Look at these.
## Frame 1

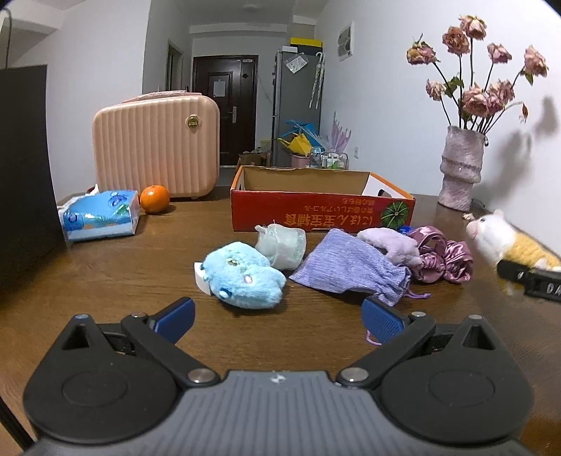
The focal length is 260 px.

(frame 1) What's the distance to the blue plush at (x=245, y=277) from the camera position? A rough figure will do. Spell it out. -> twenty-five centimetres
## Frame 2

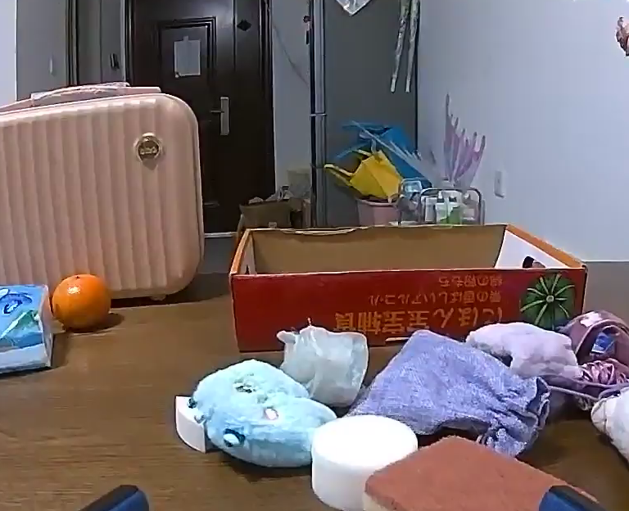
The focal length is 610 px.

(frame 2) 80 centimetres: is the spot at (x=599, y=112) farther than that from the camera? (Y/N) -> Y
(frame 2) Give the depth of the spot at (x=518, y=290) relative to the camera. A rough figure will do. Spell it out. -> fifty-three centimetres
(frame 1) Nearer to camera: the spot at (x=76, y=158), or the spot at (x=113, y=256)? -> the spot at (x=113, y=256)
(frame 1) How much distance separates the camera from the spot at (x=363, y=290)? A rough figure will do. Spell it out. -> twenty-six centimetres
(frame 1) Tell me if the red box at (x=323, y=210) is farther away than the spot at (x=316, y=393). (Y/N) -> Y
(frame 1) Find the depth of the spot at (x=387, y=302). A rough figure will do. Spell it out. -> twenty-five centimetres
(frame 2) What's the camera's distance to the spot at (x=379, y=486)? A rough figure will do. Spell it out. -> twenty-eight centimetres
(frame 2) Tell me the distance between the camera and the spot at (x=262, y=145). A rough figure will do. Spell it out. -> four hundred ninety-four centimetres
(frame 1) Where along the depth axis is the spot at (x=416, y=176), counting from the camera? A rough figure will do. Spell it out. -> one hundred eighteen centimetres
